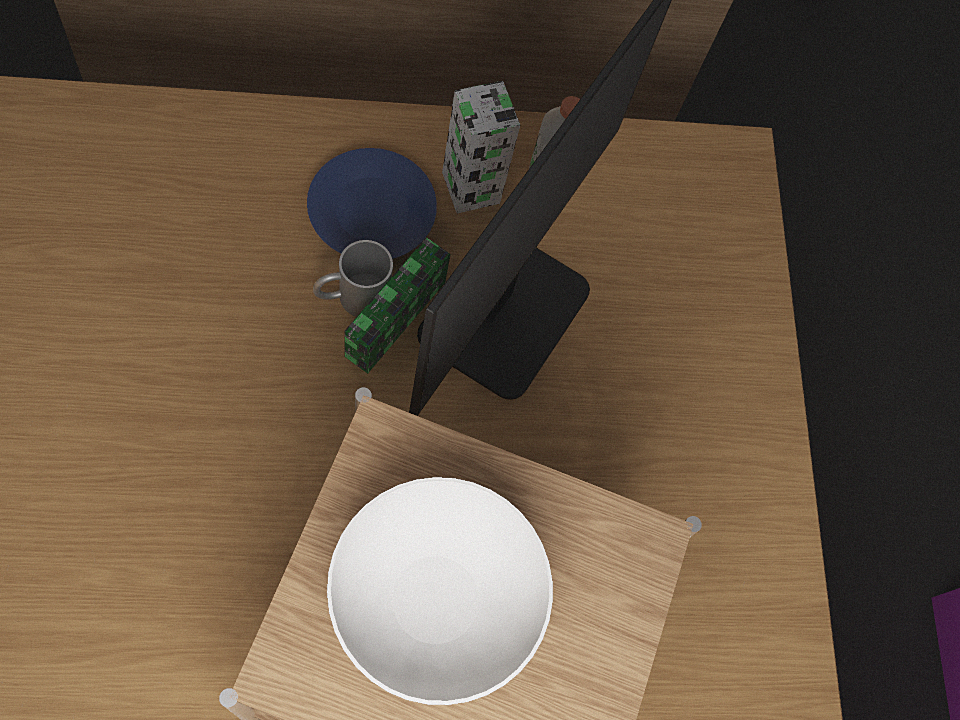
Prompt: Please tell me the depth of the monitor near column 513, row 240 as seen from the camera.
A: 67 centimeters
B: 118 centimeters
Response: B

Prompt: How far is the box near column 396, row 305 from me, looking through this camera?
A: 65 centimeters
B: 30 centimeters
C: 140 centimeters
D: 14 centimeters
Response: C

Prompt: What's the distance to the plate near column 372, row 201 from the camera position?
A: 155 centimeters
B: 106 centimeters
C: 226 centimeters
D: 73 centimeters
Response: A

